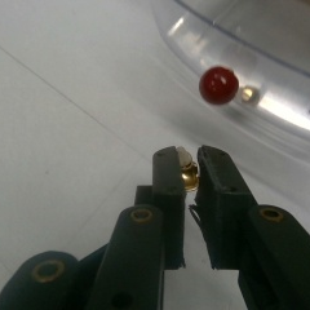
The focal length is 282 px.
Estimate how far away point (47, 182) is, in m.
0.161
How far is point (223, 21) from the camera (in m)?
0.181
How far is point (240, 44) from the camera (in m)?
0.175
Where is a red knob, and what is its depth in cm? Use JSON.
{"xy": [220, 84], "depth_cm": 12.0}
